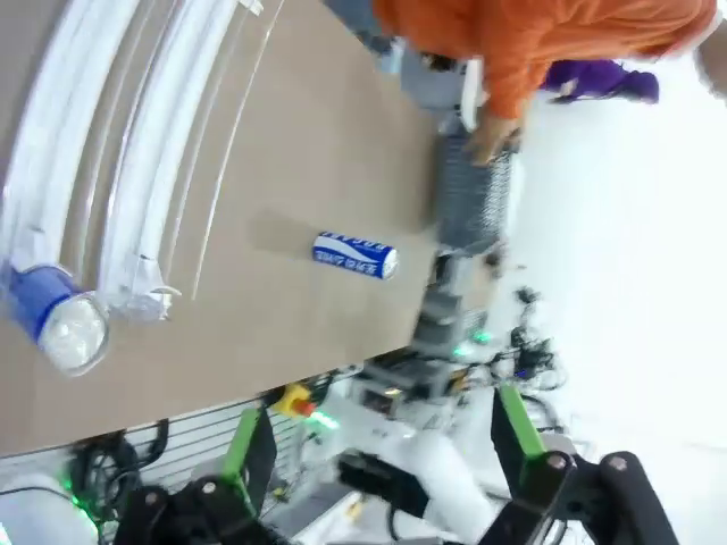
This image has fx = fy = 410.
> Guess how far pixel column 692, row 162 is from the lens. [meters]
3.494 meters
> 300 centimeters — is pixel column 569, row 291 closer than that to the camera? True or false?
false
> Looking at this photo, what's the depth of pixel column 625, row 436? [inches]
149.5 inches
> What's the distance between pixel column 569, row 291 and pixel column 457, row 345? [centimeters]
220.1 centimeters
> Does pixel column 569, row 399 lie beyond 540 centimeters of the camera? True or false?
false
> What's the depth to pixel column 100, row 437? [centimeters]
48.3 centimeters
